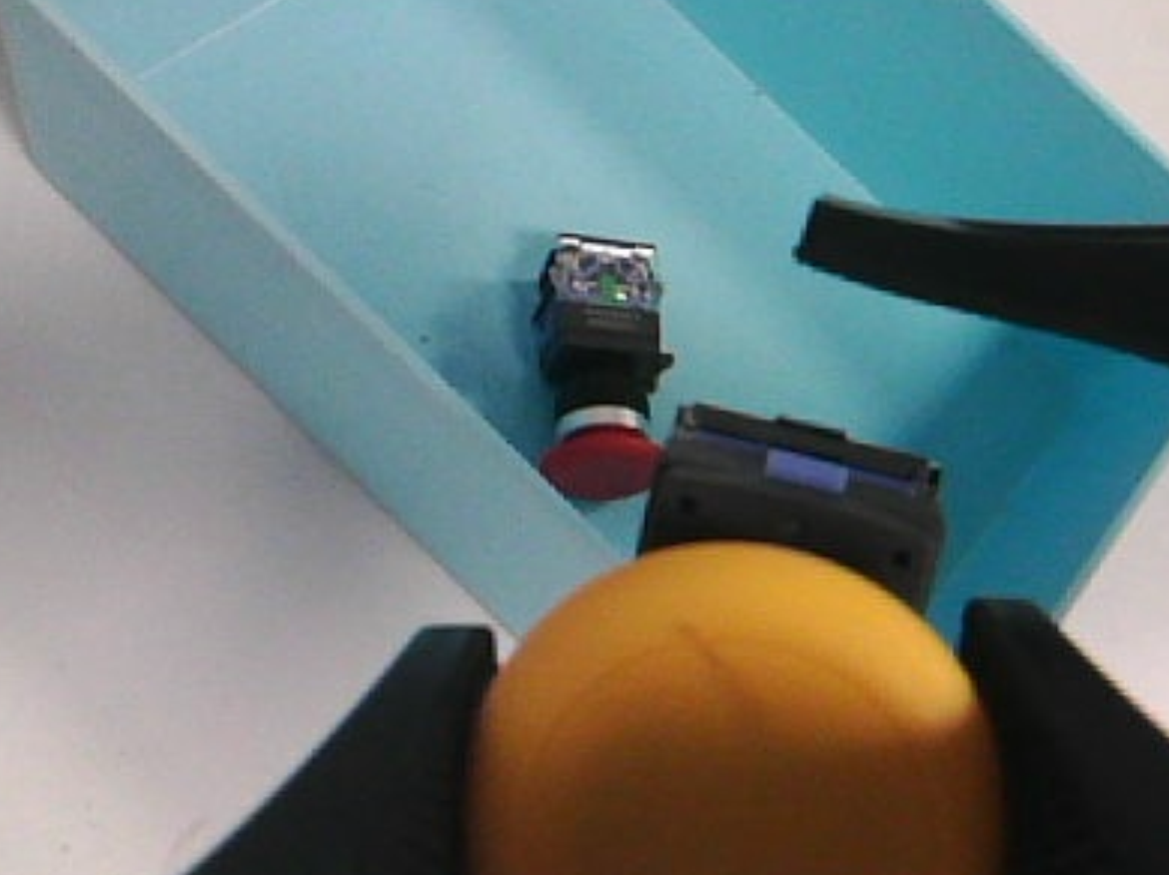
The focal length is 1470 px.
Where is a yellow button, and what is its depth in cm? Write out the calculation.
Pixel: (729, 852)
Edge pixels: (472, 815), (999, 815)
Size in the image = 999 - 472 = 527 px
Physical size ≈ 3.6 cm
Distance from the camera = focal length * physical size / size in the image = 1470 * 3.6 / 527 = 10.0 cm
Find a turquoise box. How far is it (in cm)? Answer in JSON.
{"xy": [262, 91], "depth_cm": 47.9}
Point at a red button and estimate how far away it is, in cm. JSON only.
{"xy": [603, 394], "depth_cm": 44.8}
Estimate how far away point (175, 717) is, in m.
0.39
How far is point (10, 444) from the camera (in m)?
0.41
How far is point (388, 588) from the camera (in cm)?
42.9
